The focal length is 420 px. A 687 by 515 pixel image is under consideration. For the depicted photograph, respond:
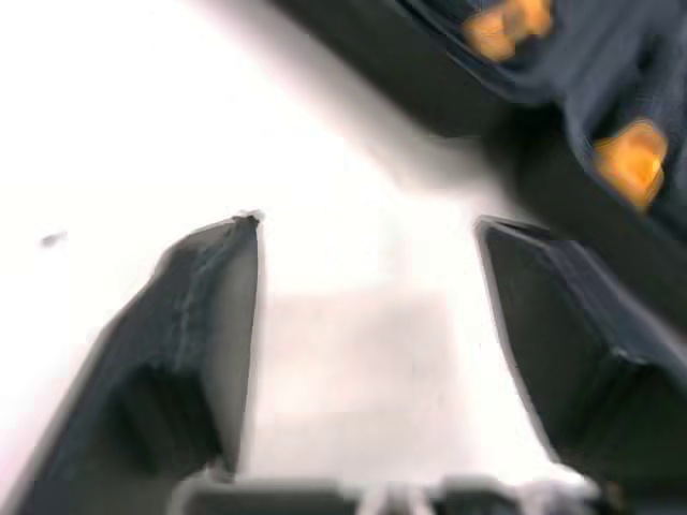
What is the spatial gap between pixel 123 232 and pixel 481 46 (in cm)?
11.2

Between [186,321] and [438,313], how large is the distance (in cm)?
7.8

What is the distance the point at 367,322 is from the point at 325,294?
0.014 meters

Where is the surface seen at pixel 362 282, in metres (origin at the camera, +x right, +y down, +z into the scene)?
(0.005, 0.007, 0.118)

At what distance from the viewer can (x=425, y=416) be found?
106 millimetres

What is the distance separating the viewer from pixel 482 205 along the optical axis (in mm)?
137

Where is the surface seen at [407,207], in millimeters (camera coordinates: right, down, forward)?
(20, -15, 131)

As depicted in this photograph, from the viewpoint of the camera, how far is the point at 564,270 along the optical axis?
65 millimetres

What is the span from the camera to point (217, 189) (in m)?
0.120

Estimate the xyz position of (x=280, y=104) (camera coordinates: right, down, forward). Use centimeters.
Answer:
(-2.1, -4.9, 13.7)

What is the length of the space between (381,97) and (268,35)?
45 mm

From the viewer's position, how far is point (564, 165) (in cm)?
12.4

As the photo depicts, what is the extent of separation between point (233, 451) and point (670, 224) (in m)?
0.131

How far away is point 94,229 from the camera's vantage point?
10.7 centimetres

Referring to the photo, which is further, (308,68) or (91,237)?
(308,68)

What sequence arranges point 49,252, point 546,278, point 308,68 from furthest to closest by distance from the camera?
point 308,68
point 49,252
point 546,278

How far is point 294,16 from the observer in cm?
14.4

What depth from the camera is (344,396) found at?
0.104m

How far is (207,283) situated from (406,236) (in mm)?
76

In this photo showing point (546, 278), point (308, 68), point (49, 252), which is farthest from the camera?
point (308, 68)

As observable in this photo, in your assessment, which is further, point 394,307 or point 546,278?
point 394,307

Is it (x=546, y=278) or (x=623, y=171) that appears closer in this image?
(x=546, y=278)

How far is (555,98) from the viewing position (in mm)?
126
